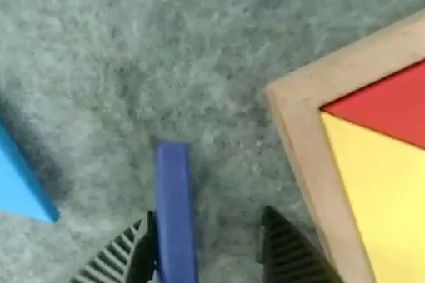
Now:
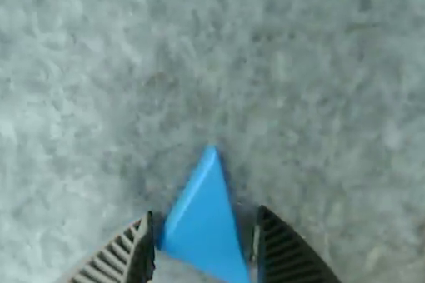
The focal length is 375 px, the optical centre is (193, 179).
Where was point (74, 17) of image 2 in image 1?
out of view
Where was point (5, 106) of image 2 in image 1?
out of view
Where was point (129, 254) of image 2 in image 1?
on the gripper
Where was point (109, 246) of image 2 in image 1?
on the gripper
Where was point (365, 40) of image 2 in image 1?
out of view
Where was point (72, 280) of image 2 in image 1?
on the gripper
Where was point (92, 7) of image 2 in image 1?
out of view
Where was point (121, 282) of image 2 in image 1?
on the gripper
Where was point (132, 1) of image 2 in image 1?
out of view
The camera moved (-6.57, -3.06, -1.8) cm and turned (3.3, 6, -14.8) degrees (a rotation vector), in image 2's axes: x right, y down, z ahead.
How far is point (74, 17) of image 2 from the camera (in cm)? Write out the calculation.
In image 1: out of view, so can't triangulate
Depth: about 10.0 cm
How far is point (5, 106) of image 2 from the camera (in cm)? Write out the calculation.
In image 1: out of view, so can't triangulate
Depth: about 10.6 cm
